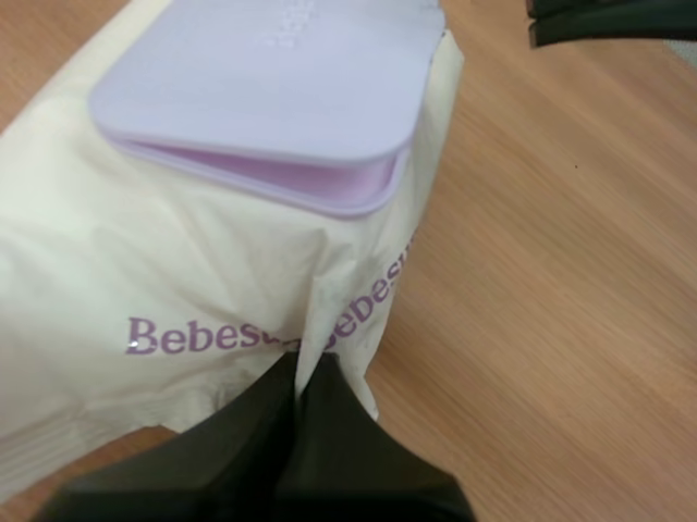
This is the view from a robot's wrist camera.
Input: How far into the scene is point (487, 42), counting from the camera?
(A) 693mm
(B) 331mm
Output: B
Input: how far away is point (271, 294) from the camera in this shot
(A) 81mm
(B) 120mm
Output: B
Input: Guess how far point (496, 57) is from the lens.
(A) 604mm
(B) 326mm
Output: B
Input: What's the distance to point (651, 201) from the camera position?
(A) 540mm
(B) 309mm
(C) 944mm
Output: B
